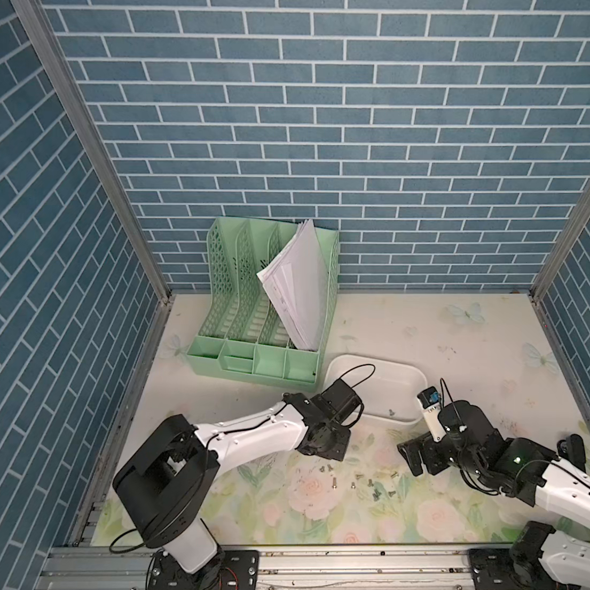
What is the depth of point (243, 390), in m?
1.00
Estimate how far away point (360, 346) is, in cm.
109.6
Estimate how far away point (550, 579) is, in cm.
63.7
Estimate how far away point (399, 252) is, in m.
1.16
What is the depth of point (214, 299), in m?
1.08
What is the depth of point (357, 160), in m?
0.94
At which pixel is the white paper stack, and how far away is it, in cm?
(295, 281), 92.3 cm
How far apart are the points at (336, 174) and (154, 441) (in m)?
0.75
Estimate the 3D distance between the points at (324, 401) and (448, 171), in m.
0.64
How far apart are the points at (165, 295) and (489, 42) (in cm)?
106.6
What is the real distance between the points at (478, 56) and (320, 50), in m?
0.31
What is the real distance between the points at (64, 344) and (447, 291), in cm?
105.0
